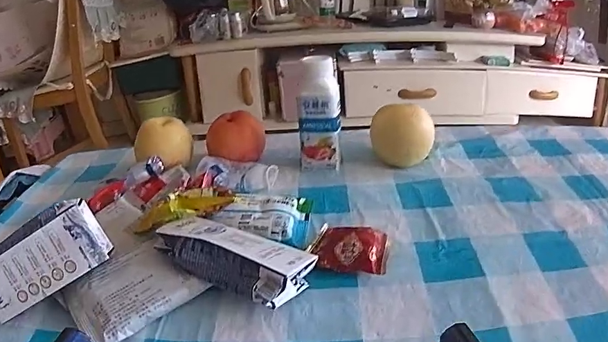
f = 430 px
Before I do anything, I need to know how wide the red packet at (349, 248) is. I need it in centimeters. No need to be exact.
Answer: 4 cm.
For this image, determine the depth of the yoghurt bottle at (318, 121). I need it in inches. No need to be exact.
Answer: 19 in.
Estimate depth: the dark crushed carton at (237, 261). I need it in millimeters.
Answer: 323 mm.
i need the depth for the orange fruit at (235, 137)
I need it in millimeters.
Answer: 531 mm.
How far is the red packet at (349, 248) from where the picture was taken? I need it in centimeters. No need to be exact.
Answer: 35 cm.
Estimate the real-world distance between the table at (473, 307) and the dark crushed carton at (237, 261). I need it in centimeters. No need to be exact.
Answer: 19 cm.
